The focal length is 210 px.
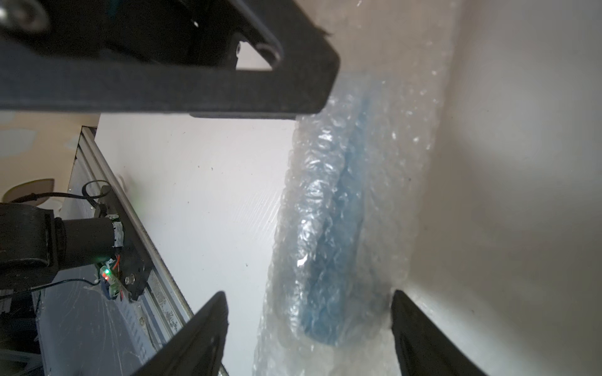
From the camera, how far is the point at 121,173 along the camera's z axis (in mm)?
348

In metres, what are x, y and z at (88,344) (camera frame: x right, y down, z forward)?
(-0.385, 0.266, 0.375)

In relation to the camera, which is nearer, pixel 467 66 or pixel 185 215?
pixel 467 66

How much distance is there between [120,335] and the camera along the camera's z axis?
1.044ft

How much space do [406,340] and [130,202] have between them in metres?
0.402

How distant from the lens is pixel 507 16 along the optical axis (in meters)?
0.109

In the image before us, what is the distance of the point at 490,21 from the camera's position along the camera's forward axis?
112mm

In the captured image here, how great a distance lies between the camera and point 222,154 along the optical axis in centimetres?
22.0

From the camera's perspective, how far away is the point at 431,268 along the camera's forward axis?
123 mm

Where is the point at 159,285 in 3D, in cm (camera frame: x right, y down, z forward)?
(-19.0, 12.3, 27.6)

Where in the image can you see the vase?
(338, 227)

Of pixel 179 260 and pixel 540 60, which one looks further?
pixel 179 260

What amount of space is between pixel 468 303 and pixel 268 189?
0.151m

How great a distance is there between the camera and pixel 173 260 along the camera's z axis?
25.8 cm

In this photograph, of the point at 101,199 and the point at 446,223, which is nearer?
the point at 446,223

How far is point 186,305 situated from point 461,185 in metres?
0.289

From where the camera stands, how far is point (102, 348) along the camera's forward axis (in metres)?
0.345

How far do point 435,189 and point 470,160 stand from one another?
0.022 meters
